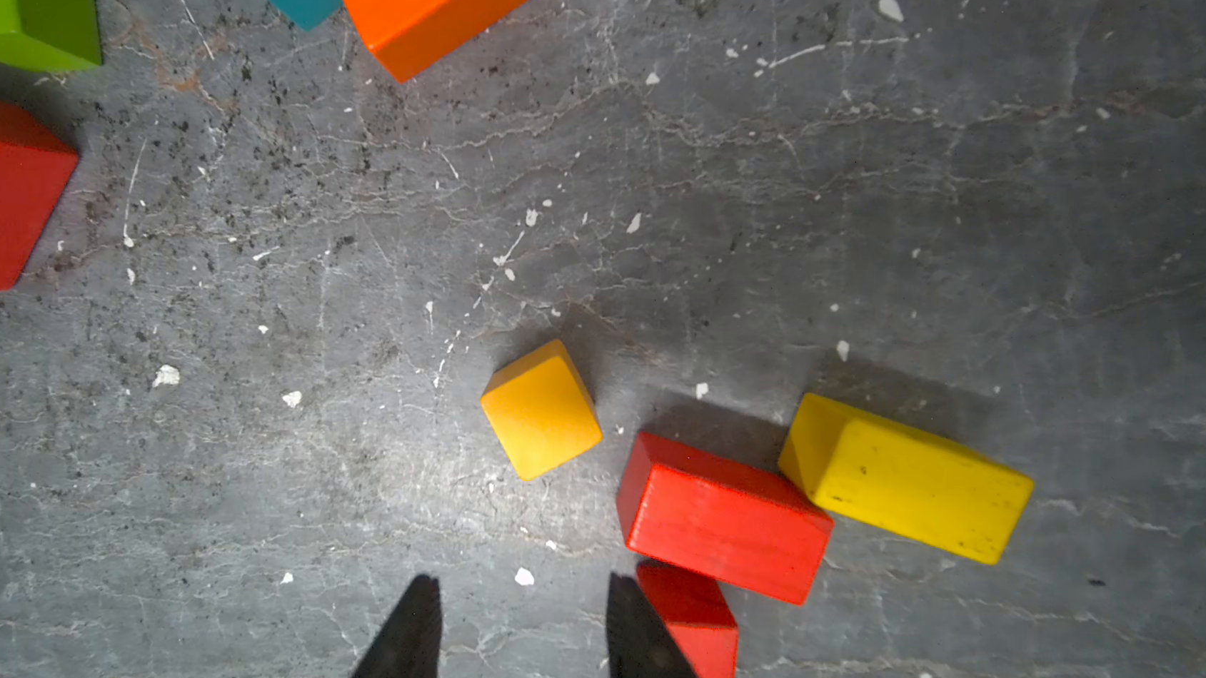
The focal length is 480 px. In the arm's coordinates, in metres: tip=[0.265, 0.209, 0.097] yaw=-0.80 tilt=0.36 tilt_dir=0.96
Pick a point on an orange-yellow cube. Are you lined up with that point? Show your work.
Orange-yellow cube: pixel (537, 404)
Where the gripper would land: (550, 473)
Gap right in the image ≈ -0.005 m
Gap up in the image ≈ 0.021 m
Image right, in the arm's axes = (cos(yaw), sin(yaw)) = (cos(-0.80), sin(-0.80)) = (0.697, -0.717)
Image up, in the arm's axes = (-sin(yaw), cos(yaw)) = (0.717, 0.697)
Move = gap right × image right + gap up × image up = -0.005 × (0.697, -0.717) + 0.021 × (0.717, 0.697) = (0.012, 0.018) m
New position = tip + move = (0.265, 0.209) + (0.012, 0.018) = (0.277, 0.227) m
Distance to move = √(0.012² + 0.018²) = 0.022 m
Lined up (within 0.02 m)? 0.022 ≥ 0.02, so no
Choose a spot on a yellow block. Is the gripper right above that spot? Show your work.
Yellow block: pixel (890, 475)
Where the gripper would land: (550, 473)
Gap right in the image ≈ 0.104 m
Gap up in the image ≈ 0.002 m
Image right, in the arm's axes = (cos(yaw), sin(yaw)) = (cos(-0.80), sin(-0.80)) = (0.697, -0.717)
Image up, in the arm's axes = (-sin(yaw), cos(yaw)) = (0.717, 0.697)
Move = gap right × image right + gap up × image up = 0.104 × (0.697, -0.717) + 0.002 × (0.717, 0.697) = (0.074, -0.073) m
New position = tip + move = (0.265, 0.209) + (0.074, -0.073) = (0.339, 0.136) m
Distance to move = √(0.074² + (-0.073)²) = 0.104 m
Lined up (within 0.02 m)? 0.104 ≥ 0.02, so no
